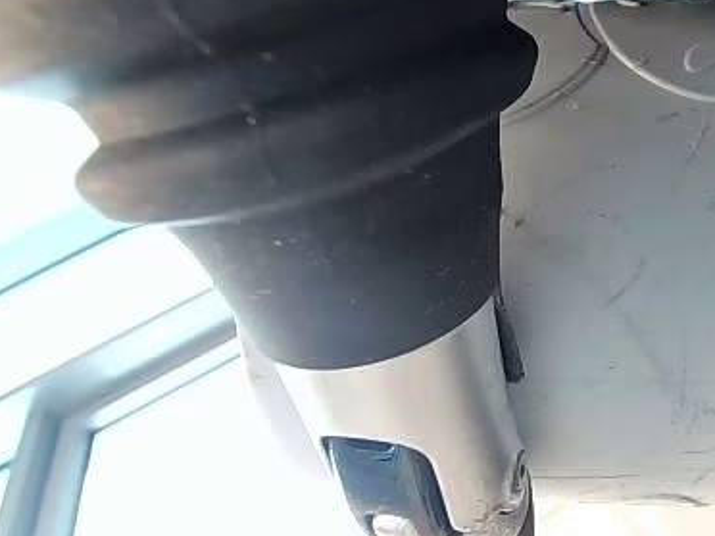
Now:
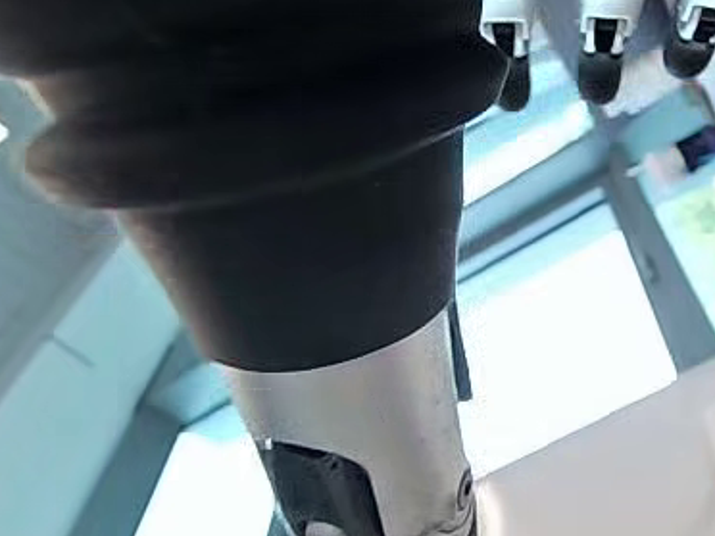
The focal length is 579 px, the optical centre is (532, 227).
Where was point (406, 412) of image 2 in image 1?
on the gripper
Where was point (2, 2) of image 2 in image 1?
on the gripper
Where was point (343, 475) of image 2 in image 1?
on the gripper
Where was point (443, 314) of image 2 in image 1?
on the gripper
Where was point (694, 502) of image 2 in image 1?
out of view
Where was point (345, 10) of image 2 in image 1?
on the gripper
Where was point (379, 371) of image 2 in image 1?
on the gripper
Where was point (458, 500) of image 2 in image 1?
on the gripper
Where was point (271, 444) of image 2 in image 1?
on the gripper
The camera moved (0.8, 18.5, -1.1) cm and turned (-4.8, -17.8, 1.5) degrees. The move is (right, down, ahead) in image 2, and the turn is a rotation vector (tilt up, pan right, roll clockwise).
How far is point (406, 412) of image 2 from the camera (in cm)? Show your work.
In image 1: it moves with the camera, so can't triangulate
Depth ≈ 6.8 cm
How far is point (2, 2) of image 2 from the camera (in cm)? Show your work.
In image 1: it moves with the camera, so can't triangulate
Depth ≈ 4.7 cm
